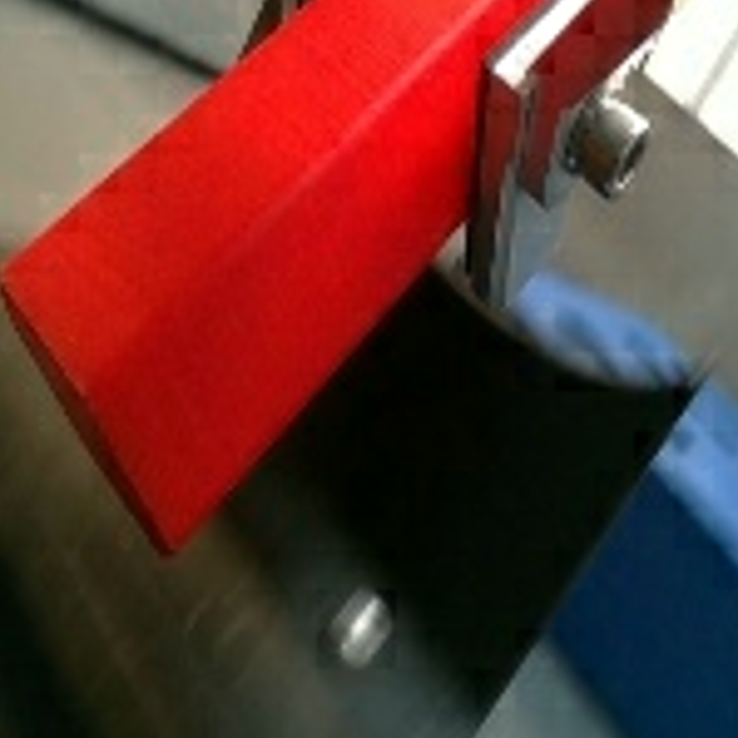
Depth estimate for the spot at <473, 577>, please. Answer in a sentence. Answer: The range from the camera to the spot at <473, 577> is 15.8 centimeters.
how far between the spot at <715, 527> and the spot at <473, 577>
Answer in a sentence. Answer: The real-world distance between the spot at <715, 527> and the spot at <473, 577> is approximately 7.4 centimeters.
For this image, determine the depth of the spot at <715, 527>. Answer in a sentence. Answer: The distance between the lens and the spot at <715, 527> is 19.2 centimeters.
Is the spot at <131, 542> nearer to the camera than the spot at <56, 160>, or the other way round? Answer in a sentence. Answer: Of the spot at <56, 160> and the spot at <131, 542>, the one in front from the camera's view is the spot at <131, 542>.
